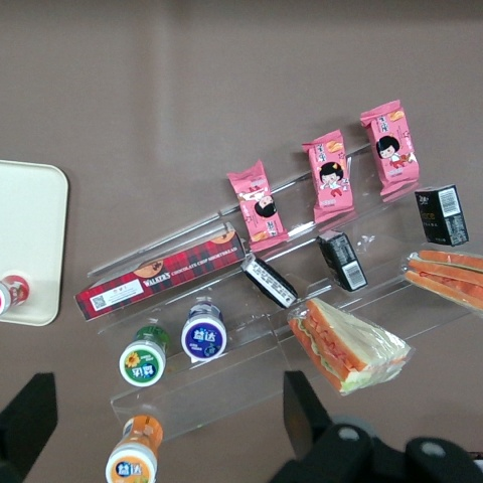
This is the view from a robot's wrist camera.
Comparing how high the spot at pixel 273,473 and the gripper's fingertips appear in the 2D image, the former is lower.
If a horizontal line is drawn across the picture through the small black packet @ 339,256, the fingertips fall below it.
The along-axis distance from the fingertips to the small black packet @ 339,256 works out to 32 cm.
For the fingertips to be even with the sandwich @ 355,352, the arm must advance 21 cm.
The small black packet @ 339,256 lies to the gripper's right.
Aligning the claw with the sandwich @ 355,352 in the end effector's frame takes 16 cm to the right and 8 cm down.
